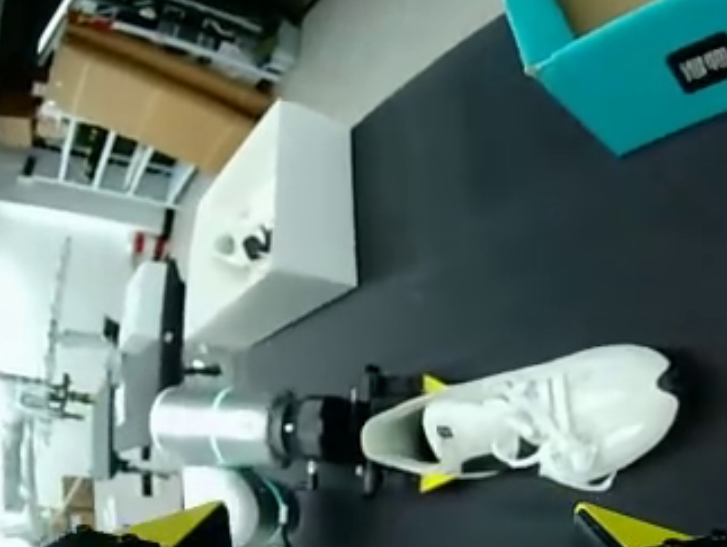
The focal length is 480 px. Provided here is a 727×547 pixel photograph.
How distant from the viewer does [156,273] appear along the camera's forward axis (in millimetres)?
1813

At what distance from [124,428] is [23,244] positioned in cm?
322.2

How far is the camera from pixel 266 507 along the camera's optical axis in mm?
537

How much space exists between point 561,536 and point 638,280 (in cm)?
24.6

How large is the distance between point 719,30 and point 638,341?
0.267m

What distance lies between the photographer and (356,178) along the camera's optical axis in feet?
2.490

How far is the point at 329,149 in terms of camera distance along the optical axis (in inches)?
29.81

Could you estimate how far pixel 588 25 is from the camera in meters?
0.444

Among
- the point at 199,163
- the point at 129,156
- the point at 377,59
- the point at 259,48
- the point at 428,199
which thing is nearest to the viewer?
the point at 428,199

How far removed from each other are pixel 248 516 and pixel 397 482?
0.626 feet

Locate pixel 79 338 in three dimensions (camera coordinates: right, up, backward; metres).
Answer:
(-2.361, -0.450, -3.432)

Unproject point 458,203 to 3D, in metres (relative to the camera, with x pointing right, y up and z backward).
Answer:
(0.112, 0.086, -0.567)

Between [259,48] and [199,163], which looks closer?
[259,48]

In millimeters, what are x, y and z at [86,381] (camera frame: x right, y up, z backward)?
(-2423, -838, -3566)

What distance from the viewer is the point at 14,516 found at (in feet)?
3.523

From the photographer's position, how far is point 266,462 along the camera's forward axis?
1.657 feet

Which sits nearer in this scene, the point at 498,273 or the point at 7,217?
the point at 498,273

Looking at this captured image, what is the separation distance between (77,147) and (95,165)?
0.324 meters

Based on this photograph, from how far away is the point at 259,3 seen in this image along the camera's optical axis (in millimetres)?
3406

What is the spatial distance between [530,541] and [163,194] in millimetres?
5469

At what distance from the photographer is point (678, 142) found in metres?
0.356

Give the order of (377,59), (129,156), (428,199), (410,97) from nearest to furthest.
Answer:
1. (428,199)
2. (410,97)
3. (377,59)
4. (129,156)
